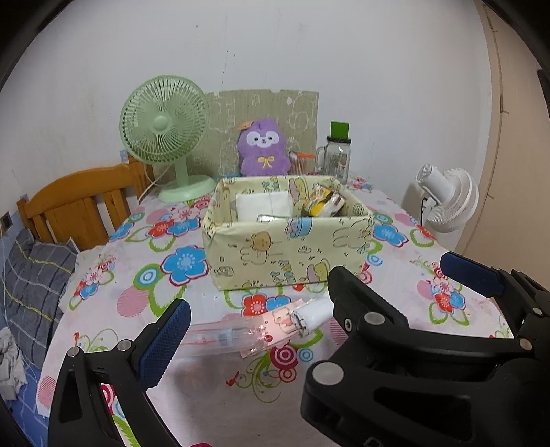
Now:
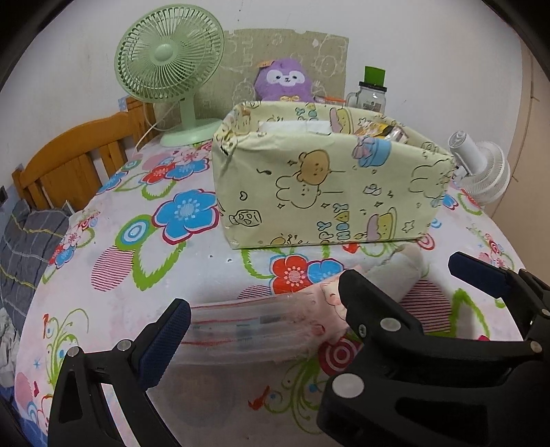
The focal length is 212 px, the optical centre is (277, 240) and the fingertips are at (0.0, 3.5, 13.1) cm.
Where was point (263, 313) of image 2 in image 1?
[234, 327]
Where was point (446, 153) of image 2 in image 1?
[366, 212]
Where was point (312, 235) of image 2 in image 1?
[268, 280]
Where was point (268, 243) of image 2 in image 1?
[240, 286]
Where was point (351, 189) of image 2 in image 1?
[289, 251]
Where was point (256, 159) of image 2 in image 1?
[227, 239]
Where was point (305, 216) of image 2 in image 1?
[261, 269]
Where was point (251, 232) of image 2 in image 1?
[229, 280]
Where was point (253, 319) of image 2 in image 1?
[228, 330]
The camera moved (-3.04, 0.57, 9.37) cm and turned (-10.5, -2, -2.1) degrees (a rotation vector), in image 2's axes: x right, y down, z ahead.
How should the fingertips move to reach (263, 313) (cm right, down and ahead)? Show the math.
Same point in image 1: (234, 327)
Lens distortion: too large to triangulate
Depth by eye ≈ 13.4 cm
Right of the camera ≈ -0.9 cm
Down from the camera ≈ 4.9 cm
From the fingertips = (right, down, depth) - fingertips = (-0.9, 4.9, 13.4) - (0.0, 3.5, 13.1) = (-0.9, 1.4, 0.3) cm
Between the fingers? maybe
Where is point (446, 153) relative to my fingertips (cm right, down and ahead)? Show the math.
Same point in image 1: (366, 212)
Lens distortion: too large to triangulate
Depth by eye ≈ 13.3 cm
Right of the camera ≈ 15.2 cm
Down from the camera ≈ -7.8 cm
From the fingertips = (right, down, depth) - fingertips = (15.2, -7.8, 13.3) - (0.0, 3.5, 13.1) = (15.2, -11.3, 0.2) cm
Between the fingers? no
